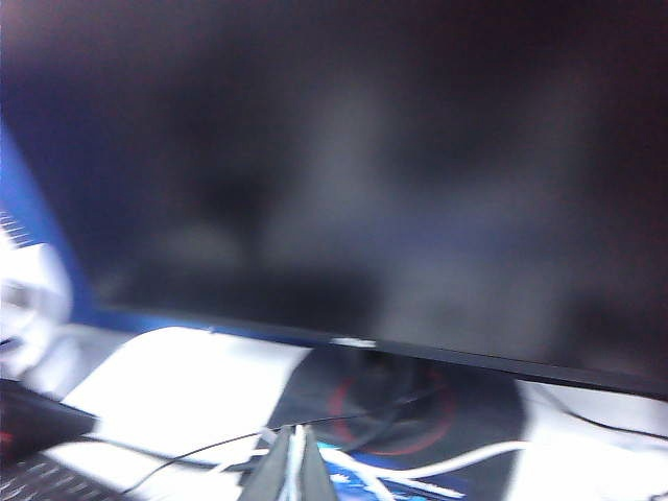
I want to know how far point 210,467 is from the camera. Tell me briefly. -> The depth is 47.7 cm.
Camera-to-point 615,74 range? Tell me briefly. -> Somewhere near 22.9 cm.
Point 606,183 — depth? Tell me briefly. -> I'd say 25.5 cm.
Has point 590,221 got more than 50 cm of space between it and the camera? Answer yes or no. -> No.
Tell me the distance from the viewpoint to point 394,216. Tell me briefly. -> Roughly 31.4 cm from the viewpoint.
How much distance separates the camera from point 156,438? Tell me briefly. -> 52.6 cm, roughly.
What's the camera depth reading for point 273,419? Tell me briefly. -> About 51.3 cm from the camera.
